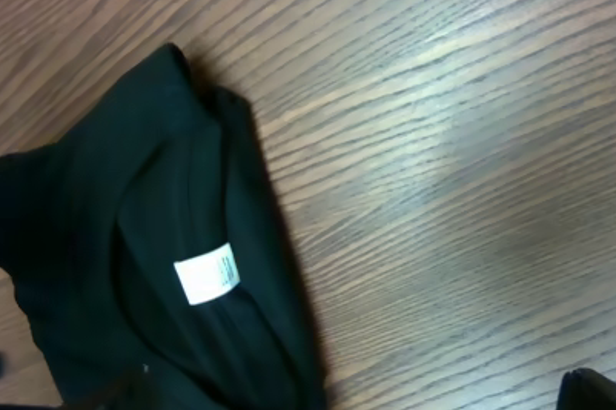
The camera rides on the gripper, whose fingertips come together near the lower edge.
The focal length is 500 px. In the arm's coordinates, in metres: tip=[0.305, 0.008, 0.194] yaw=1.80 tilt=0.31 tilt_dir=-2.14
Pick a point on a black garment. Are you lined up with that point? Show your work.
Black garment: at (94, 208)
Where the gripper would land: (437, 200)
Gap right in the image: about -0.207 m
Gap up in the image: about -0.008 m
Image right, in the arm's axes = (cos(yaw), sin(yaw)) = (cos(1.80), sin(1.80)) = (-0.227, 0.974)
Image up, in the arm's axes = (-sin(yaw), cos(yaw)) = (-0.974, -0.227)
Move = gap right * image right + gap up * image up = -0.207 * (-0.227, 0.974) + (-0.008) * (-0.974, -0.227) = (0.055, -0.200) m
Goal = tip + move = (0.305, 0.008) + (0.055, -0.200) = (0.360, -0.192) m
Distance to move = sqrt(0.055^2 + (-0.200)^2) = 0.207 m
Lined up (within 0.02 m)? 0.207 >= 0.02, so no
